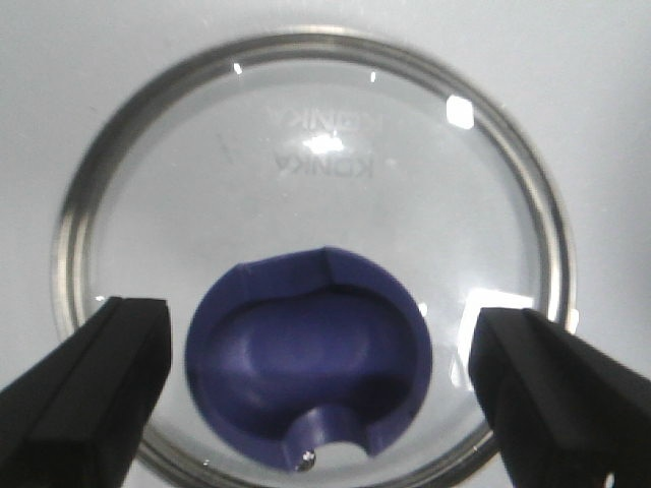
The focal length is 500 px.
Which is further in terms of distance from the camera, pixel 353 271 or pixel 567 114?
pixel 567 114

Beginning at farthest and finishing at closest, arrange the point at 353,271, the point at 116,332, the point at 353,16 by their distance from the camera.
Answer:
the point at 353,16 > the point at 353,271 > the point at 116,332

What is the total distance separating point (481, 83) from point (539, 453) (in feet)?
0.397

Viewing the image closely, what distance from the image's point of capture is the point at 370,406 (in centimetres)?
12.5

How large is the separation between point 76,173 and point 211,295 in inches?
3.16

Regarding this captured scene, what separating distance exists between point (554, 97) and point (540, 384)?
0.369 ft

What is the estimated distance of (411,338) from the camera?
0.123 meters

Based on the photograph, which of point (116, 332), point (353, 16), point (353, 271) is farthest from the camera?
point (353, 16)

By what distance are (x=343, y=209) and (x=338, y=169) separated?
14 mm

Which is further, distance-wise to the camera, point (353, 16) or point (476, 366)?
point (353, 16)

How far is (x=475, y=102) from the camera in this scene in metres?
0.165

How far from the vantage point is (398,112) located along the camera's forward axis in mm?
167

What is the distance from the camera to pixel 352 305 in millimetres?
122

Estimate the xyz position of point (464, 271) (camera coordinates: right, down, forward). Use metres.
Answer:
(0.048, 0.018, 0.175)

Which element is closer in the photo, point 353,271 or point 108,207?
point 353,271

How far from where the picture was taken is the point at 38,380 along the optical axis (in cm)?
8.1

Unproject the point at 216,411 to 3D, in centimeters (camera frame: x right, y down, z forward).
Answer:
(-2.7, 4.7, 12.5)

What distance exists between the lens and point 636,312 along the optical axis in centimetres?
17.7

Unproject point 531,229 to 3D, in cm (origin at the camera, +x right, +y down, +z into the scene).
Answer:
(7.0, 0.3, 17.1)

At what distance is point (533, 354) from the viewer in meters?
0.093

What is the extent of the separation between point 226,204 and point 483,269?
93mm

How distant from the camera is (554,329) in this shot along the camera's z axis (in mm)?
96

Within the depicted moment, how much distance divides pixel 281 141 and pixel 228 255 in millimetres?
44
